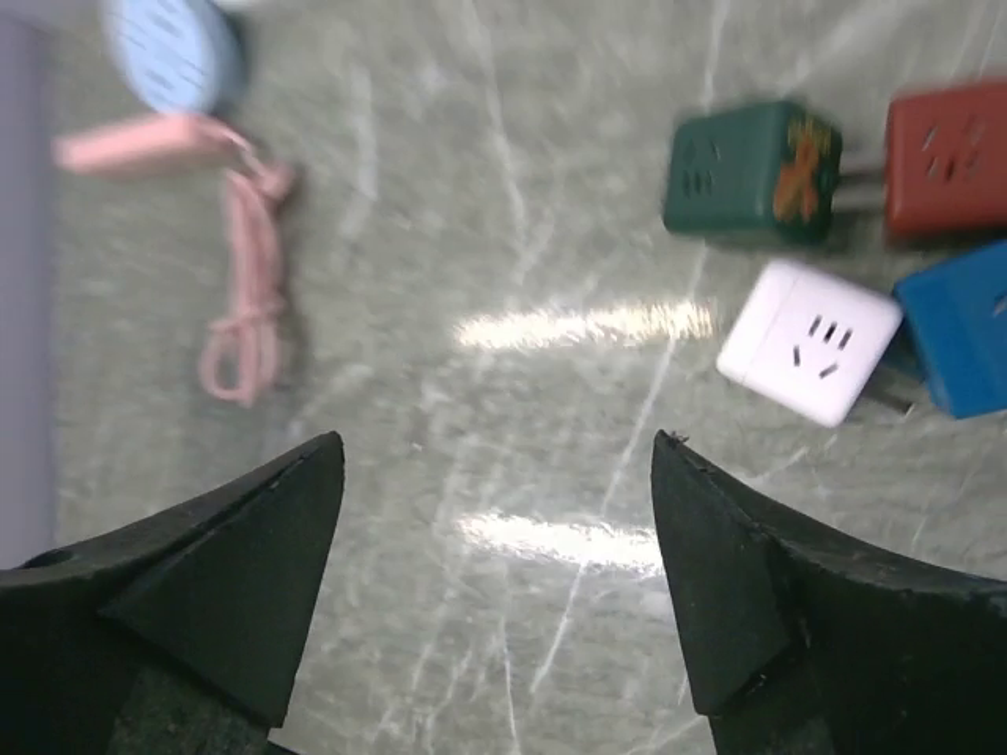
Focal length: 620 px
Q1. If you spun the picture half a turn, which of the blue cube socket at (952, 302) or the red block at (946, 132) would sit higher in the frame?
A1. the blue cube socket

Q2. After a quarter turn to the right, which edge would the blue cube socket be closer to, the bottom or top?
A2. bottom

Q3. To retreat from the white cube outlet, should a gripper at the image's centre head right or left in the picture?
A3. left

